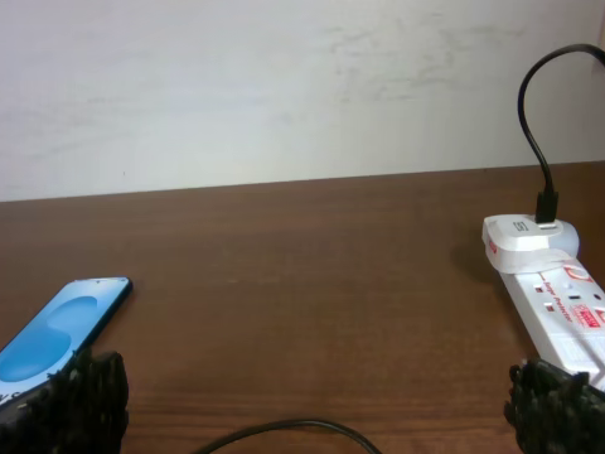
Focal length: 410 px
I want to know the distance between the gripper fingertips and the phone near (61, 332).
approx. 14.3 inches
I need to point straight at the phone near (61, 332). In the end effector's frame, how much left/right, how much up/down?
9.4 inches left, 6.5 inches down
